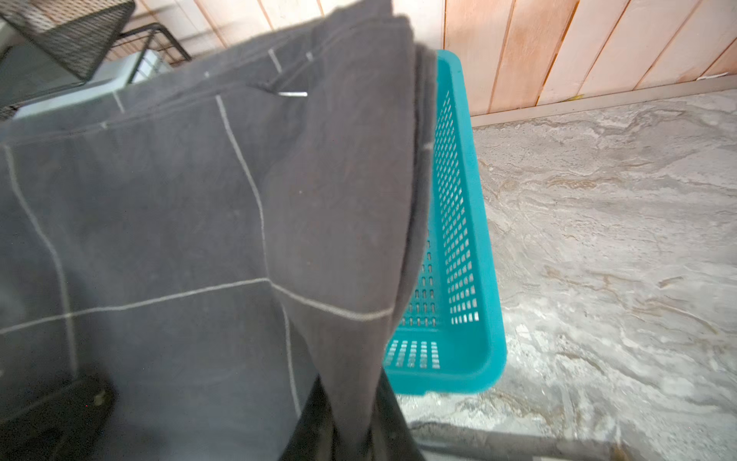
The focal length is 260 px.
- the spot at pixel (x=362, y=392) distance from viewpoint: 70 millimeters
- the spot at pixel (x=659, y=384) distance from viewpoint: 241 millimeters
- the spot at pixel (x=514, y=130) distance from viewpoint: 366 millimeters
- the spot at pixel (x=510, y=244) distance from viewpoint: 317 millimeters
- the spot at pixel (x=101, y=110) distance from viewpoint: 92 millimeters
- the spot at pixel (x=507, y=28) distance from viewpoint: 308 millimeters
